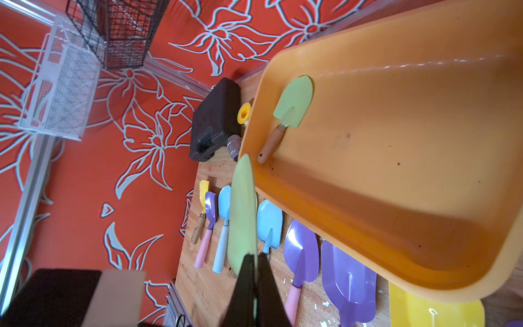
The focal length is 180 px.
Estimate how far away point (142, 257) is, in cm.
66.2
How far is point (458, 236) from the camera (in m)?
0.185
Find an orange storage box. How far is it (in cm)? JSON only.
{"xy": [395, 198], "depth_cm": 23.0}
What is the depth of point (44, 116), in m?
0.475
